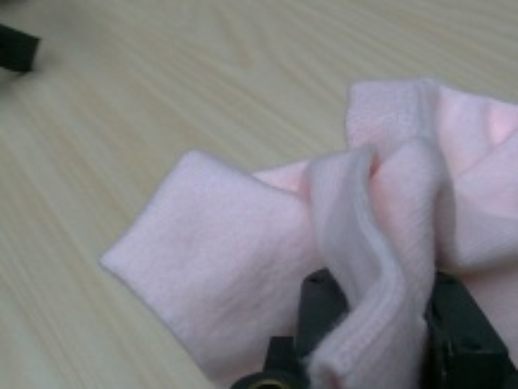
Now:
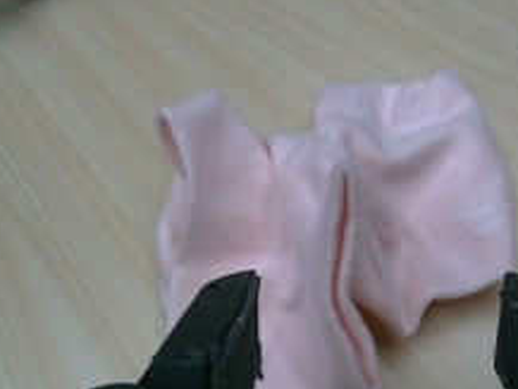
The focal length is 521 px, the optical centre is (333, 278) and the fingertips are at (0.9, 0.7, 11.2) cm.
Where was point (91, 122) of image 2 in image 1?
[73, 195]
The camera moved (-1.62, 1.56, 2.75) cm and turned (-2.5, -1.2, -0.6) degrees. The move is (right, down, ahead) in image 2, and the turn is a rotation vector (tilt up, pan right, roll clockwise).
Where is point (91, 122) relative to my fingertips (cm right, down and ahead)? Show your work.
In image 1: (73, 195)
Lens distortion: small
Without the rotation = (73, 195) rotated by (2.5, 1.2, 0.6) degrees = (85, 170)
Disparity in y = 170 - 122 = 48 px
Pixels from centre = 170 - 278 = -108 px
Depth = (focal length * move down - pixels from centre * move ahead) / disparity = (521 * 1.56 - (-108) * 2.75) / 48 = (812.76 - (-297)) / 48 = 1109.76 / 48 = 23.1 cm
Right of the camera = (x - centre x) * depth / focal length = (91 - 333) * 23.1 / 521 = -10.7 cm
Down from the camera = (y - centre y) * depth / focal length = (122 - 278) * 23.1 / 521 = -6.9 cm
From the fingertips = (right, down, depth) - fingertips = (-10.7, -6.9, 23.1) - (0.9, 0.7, 11.2) = (-11.6, -7.6, 11.9) cm
Between the fingers? no
